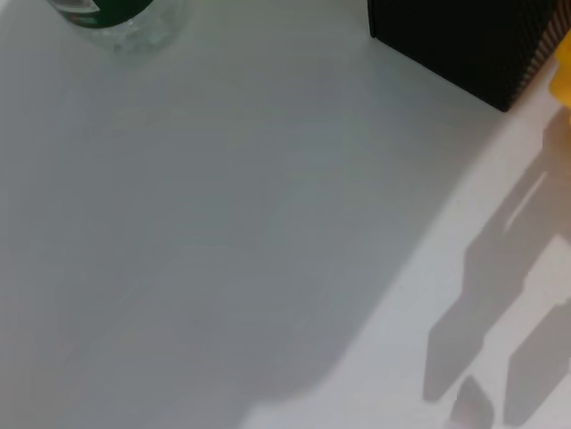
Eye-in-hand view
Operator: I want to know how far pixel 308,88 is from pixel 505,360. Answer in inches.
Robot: about 5.5 inches
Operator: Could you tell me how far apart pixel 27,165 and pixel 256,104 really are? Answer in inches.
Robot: about 4.5 inches
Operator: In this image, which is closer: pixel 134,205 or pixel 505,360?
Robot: pixel 505,360
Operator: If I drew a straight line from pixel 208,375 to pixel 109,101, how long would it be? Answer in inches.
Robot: about 5.5 inches
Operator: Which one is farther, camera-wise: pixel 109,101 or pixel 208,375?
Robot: pixel 109,101
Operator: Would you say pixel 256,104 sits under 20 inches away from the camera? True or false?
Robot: true
